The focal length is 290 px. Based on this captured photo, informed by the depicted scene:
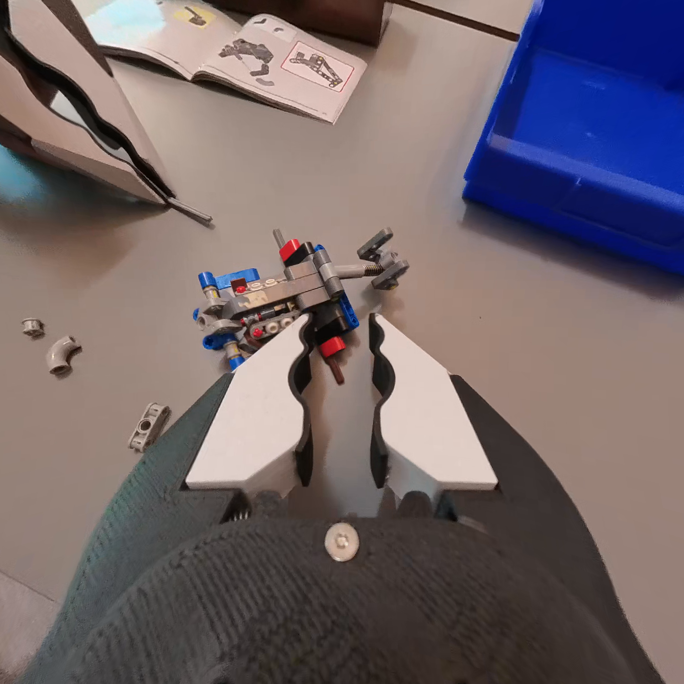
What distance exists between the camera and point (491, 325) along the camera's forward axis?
18.7 cm

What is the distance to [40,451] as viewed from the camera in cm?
14.0

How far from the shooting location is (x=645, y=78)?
0.31 meters

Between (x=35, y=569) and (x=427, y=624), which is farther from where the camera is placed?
(x=35, y=569)

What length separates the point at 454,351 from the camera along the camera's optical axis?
0.18 metres

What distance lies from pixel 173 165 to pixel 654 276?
369 mm

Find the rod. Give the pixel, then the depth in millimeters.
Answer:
(192, 212), 195 millimeters

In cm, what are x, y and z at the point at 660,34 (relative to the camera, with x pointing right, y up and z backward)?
(31.2, 30.1, -28.1)

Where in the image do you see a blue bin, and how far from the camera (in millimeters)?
(592, 148), 257 millimeters

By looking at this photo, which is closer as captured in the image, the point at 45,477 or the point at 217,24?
the point at 45,477

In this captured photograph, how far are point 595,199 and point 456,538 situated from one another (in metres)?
0.22

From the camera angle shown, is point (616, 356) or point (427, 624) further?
point (616, 356)

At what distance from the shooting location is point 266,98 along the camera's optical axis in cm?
24.7

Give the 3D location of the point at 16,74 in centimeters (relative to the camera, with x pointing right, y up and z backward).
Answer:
(-16.6, 13.6, -14.7)

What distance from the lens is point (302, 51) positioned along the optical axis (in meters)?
0.27

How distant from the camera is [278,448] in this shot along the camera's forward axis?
69 millimetres

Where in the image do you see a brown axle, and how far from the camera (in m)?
[337,371], 0.162 m

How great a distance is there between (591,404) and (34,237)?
0.36 m

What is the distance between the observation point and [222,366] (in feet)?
0.53

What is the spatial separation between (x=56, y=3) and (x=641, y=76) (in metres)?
0.51
